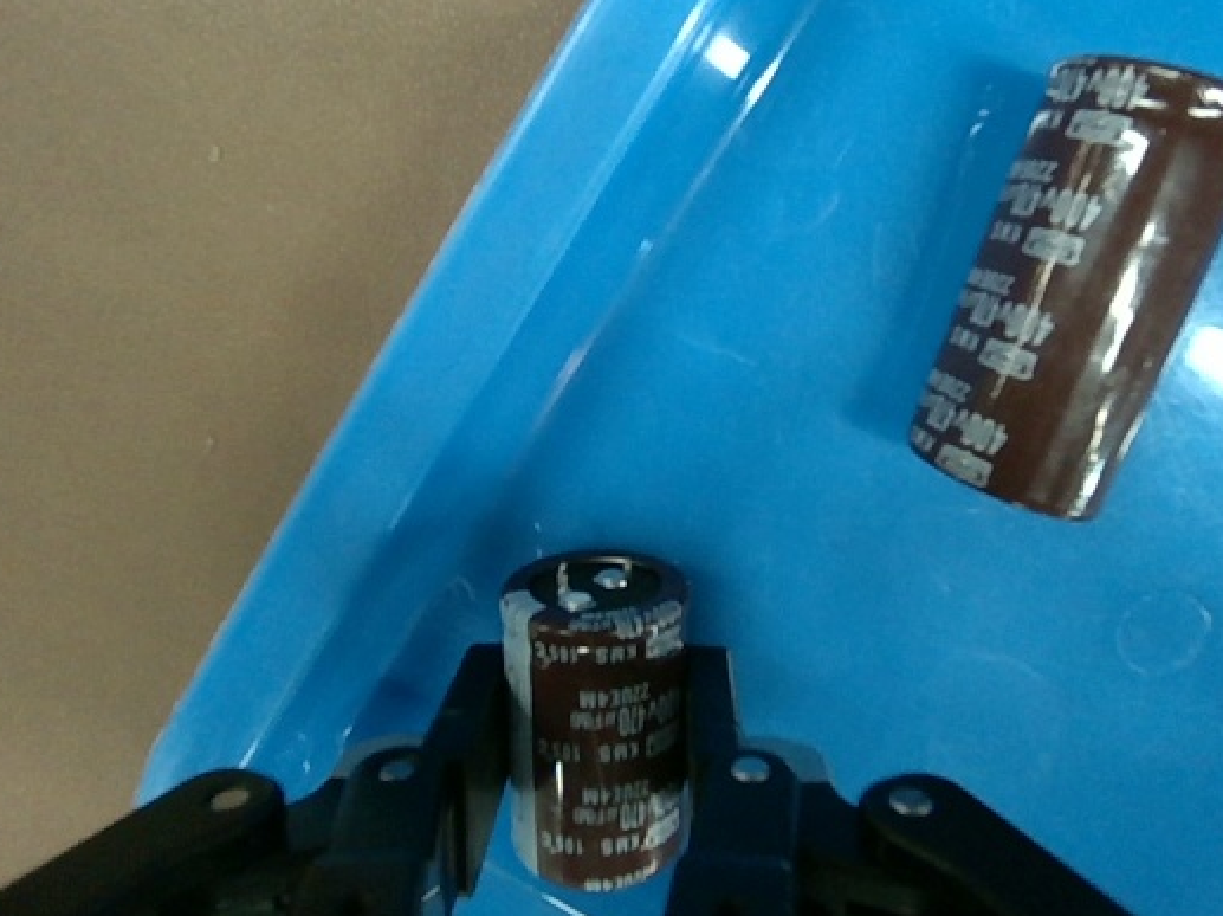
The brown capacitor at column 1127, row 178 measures 2.8 centimeters across.
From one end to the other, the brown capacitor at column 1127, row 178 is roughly 6.0 centimeters.
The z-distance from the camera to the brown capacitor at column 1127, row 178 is 11.9 centimeters.
